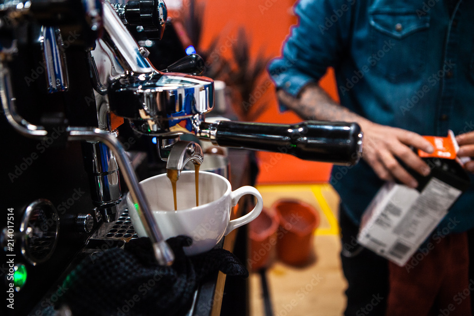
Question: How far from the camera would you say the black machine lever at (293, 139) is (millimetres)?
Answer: 304

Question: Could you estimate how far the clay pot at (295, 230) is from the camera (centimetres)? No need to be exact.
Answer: 112

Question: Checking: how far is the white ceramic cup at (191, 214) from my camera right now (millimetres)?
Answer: 333

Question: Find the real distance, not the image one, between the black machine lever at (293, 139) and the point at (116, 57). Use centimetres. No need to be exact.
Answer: 16

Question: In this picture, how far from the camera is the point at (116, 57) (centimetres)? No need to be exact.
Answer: 33

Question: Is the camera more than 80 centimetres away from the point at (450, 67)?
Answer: No.

